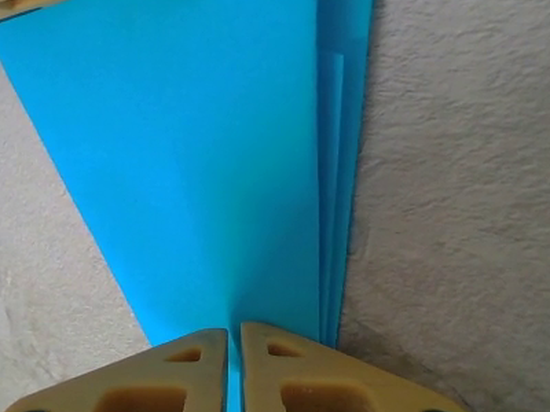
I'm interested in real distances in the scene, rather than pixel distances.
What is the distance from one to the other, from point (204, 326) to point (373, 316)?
3.1 centimetres

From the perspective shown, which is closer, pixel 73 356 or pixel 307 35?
pixel 307 35

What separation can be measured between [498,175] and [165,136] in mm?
47

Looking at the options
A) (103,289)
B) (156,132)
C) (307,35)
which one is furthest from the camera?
(103,289)

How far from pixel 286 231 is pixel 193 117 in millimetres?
21

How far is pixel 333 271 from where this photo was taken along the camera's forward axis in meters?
0.080

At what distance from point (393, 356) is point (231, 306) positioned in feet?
0.086

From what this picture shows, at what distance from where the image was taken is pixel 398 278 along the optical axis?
77mm

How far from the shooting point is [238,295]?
8.8 centimetres

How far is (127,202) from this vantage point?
0.315 feet

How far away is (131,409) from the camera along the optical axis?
0.075 meters

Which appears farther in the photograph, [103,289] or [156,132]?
[103,289]

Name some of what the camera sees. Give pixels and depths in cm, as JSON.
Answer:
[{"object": "paper", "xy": [211, 132], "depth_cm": 7.7}]

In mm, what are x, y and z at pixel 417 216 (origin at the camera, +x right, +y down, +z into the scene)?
(18, 1, 72)

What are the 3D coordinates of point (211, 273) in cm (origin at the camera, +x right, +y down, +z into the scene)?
(-1.1, 1.1, 8.9)

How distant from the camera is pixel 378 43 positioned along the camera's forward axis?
67 mm

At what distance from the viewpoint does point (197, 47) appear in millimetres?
73

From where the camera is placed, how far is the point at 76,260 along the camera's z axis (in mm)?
124
